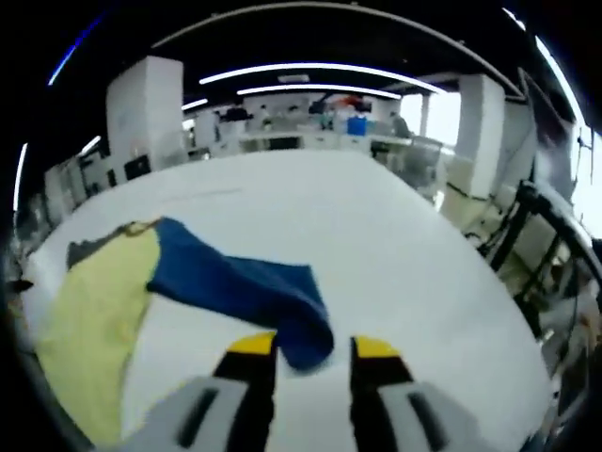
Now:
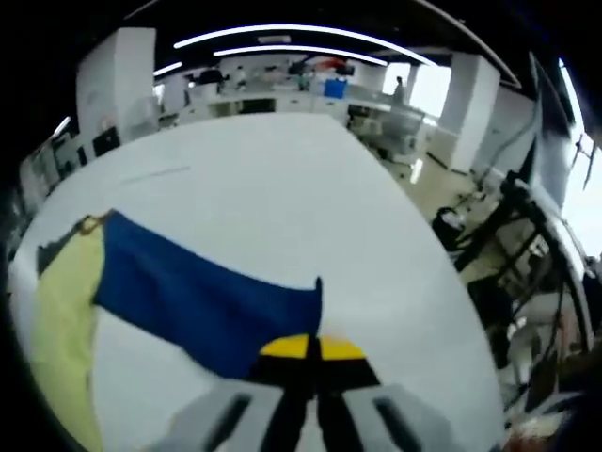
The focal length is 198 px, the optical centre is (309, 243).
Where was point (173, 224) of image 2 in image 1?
[241, 229]
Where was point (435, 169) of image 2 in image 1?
[457, 198]
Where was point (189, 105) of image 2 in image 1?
[220, 141]
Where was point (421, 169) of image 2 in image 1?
[443, 200]
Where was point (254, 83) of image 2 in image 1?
[278, 122]
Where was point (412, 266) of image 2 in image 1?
[453, 259]
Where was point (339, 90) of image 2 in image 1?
[360, 128]
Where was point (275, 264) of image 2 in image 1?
[346, 257]
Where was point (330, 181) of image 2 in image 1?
[376, 200]
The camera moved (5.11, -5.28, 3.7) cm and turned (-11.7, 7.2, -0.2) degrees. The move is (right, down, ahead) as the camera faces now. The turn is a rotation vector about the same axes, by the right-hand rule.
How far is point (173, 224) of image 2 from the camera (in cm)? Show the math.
In image 1: (241, 229)
Lens distortion: too large to triangulate
Depth ≈ 23.0 cm
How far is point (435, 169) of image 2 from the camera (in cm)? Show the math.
In image 1: (457, 198)
Lens distortion: too large to triangulate
Depth ≈ 261.2 cm
